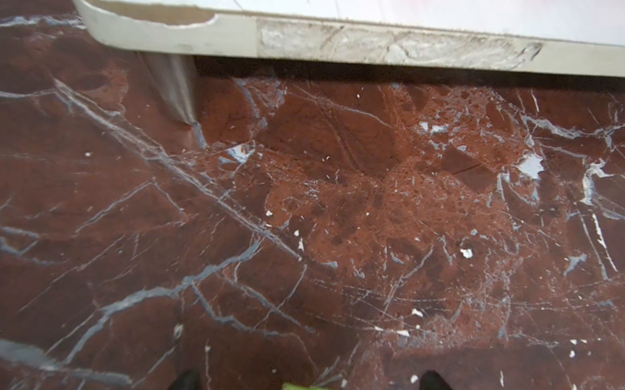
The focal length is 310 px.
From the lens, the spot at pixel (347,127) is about 6.9 inches away.
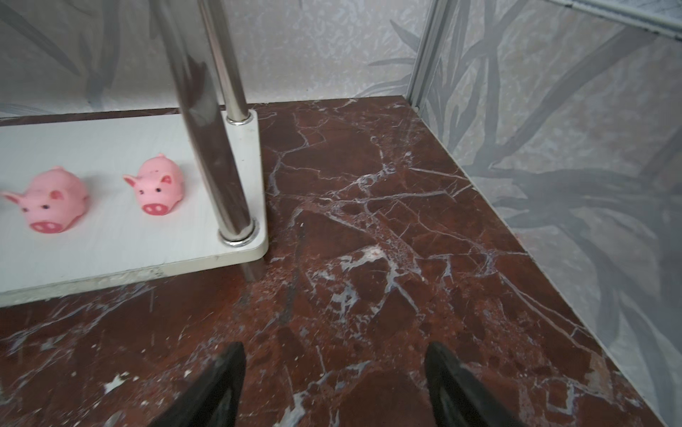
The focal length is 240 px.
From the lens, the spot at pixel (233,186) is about 5.9 inches away.
